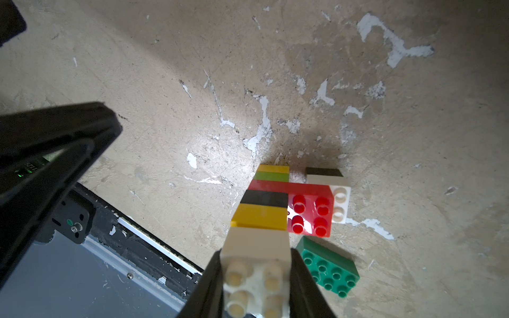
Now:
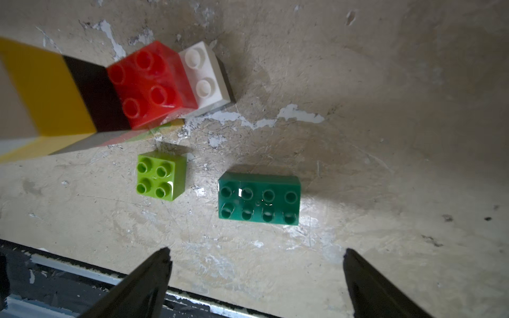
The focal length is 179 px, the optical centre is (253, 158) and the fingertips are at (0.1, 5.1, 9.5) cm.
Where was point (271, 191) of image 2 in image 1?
[339, 274]
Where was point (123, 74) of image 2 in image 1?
[303, 209]
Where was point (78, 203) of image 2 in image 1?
[175, 202]
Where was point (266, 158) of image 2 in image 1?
[338, 242]
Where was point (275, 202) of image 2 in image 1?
[337, 280]
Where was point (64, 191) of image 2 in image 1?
[168, 190]
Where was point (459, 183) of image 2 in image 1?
[457, 313]
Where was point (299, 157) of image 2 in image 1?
[362, 252]
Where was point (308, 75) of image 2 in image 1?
[399, 208]
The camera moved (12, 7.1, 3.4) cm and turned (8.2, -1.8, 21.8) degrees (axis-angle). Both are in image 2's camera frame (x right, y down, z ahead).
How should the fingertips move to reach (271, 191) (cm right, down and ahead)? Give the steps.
Same point in image 1: (339, 274)
Lens distortion: small
With the camera's turn undone = (339, 274) rotated by (-8.2, 1.8, -21.8) degrees = (402, 268)
Shift in x = 402 - 271 = 131 px
Pixels from centre = 402 - 253 = 149 px
Depth = (focal length * move right - pixels from centre * move ahead) / shift = (179 * 12 - 149 * 3.4) / 131 = (2148 - 506.6) / 131 = 1641.4 / 131 = 12.5 cm
Right of the camera = (x - centre x) * depth / focal length = (271 - 253) * 12.5 / 179 = 1.3 cm
Down from the camera = (y - centre y) * depth / focal length = (191 - 158) * 12.5 / 179 = 2.3 cm
Offset = (right, down, depth) - fingertips = (1.3, 2.3, 12.5) - (0.1, 5.1, 9.5) = (1.2, -2.8, 3.0) cm
Would the fingertips close on that exact spot? no
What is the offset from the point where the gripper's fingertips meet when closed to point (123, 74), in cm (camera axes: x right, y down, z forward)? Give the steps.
Same point in image 1: (303, 209)
Lens distortion: small
With the camera's turn undone = (303, 209) rotated by (-8.2, 1.8, -21.8) degrees = (333, 213)
Shift in x = 333 - 123 = 210 px
Pixels from centre = 333 - 253 = 80 px
Depth = (focal length * move right - pixels from centre * move ahead) / shift = (179 * 12 - 80 * 3.4) / 210 = (2148 - 272) / 210 = 1876 / 210 = 8.9 cm
Right of the camera ~ -6.5 cm
Down from the camera ~ -3.9 cm
Offset = (right, down, depth) - fingertips = (-6.5, -3.9, 8.9) - (0.1, 5.1, 9.5) = (-6.6, -9.0, -0.6) cm
Would the fingertips close on that exact spot? no
